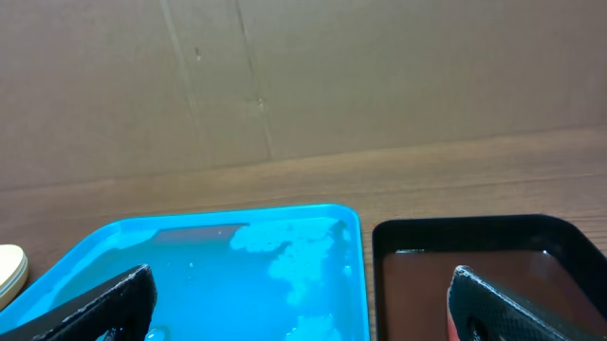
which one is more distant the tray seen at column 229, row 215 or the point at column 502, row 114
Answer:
point at column 502, row 114
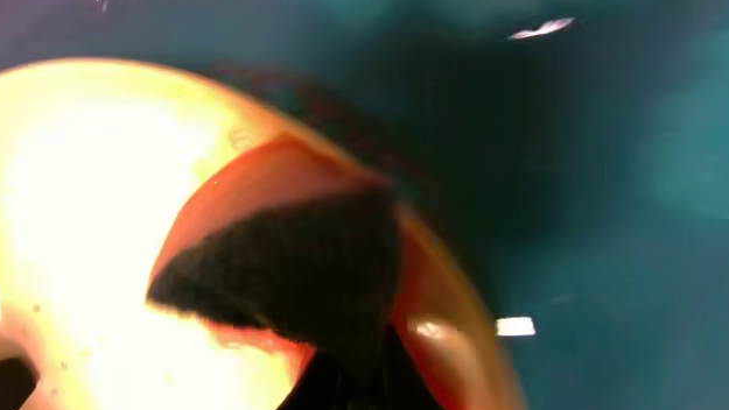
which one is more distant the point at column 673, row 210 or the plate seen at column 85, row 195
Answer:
plate seen at column 85, row 195
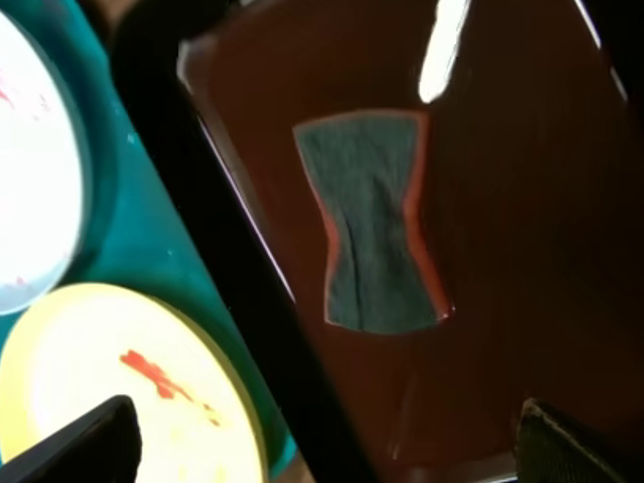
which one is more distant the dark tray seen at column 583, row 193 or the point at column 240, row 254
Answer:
point at column 240, row 254
